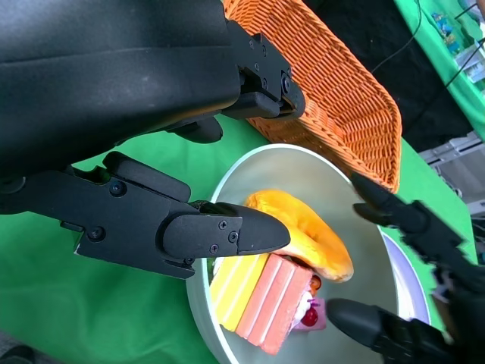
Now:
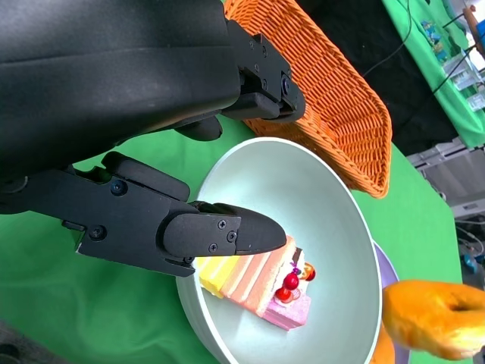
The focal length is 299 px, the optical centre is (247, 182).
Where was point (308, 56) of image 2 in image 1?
[312, 52]
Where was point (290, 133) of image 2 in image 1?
[295, 131]
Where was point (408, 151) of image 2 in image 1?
[421, 147]
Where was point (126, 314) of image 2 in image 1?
[129, 319]
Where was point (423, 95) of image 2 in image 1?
[435, 89]
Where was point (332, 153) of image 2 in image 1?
[338, 151]
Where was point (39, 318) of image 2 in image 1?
[41, 324]
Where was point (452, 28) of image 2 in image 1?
[465, 19]
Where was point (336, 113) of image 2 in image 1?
[343, 110]
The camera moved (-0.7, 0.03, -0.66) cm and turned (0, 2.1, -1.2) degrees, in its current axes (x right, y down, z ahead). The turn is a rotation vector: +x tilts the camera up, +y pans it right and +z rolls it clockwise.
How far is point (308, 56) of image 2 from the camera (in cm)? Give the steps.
Match in image 1: (312, 52)
Lens distortion: small
With the camera's turn undone = (312, 52) rotated by (0, -2.1, 1.2) degrees = (303, 54)
Disparity in x = 303 - 308 = -5 px, too small to triangulate
Depth ≈ 43.3 cm
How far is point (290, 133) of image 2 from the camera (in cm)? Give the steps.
Match in image 1: (295, 131)
Lens distortion: small
With the camera's turn undone = (295, 131) rotated by (0, -2.1, 1.2) degrees = (285, 132)
Disparity in x = 285 - 290 = -5 px, too small to triangulate
Depth ≈ 34.6 cm
